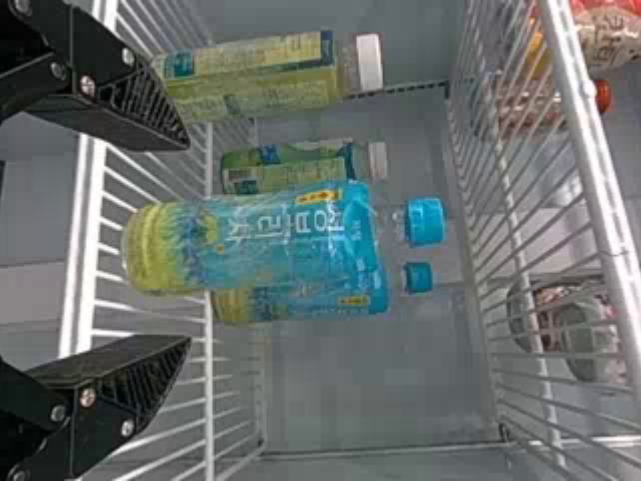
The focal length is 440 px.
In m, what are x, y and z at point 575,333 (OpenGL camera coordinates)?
(0.166, -0.060, -0.275)

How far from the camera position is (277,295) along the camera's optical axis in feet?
1.31

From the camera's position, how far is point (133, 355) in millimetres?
137

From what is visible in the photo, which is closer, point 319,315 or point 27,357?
point 319,315

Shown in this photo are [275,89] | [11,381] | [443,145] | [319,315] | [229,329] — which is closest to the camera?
[11,381]

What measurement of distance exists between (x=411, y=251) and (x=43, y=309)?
1.718 ft

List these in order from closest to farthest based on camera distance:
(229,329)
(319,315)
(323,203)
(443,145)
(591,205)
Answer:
(591,205), (323,203), (319,315), (229,329), (443,145)

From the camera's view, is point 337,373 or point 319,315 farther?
point 337,373

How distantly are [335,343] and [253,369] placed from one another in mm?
109

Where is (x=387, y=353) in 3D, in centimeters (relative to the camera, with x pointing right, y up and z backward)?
(8.6, -14.5, -55.4)

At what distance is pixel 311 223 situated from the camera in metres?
0.27

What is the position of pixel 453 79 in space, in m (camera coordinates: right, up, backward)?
(0.173, 0.209, -0.555)

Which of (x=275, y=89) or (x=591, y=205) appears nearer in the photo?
(x=591, y=205)

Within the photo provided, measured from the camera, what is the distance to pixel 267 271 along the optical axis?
274mm

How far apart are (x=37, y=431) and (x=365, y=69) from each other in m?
0.29

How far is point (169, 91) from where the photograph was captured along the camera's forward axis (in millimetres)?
330

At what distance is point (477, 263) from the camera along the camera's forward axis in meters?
0.53

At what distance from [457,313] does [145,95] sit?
48.8 cm

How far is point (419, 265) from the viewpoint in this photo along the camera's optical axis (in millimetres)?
409

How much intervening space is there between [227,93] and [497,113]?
236mm

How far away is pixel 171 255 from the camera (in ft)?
0.92

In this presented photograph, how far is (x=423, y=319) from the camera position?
558mm

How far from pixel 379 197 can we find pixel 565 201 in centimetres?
24.8
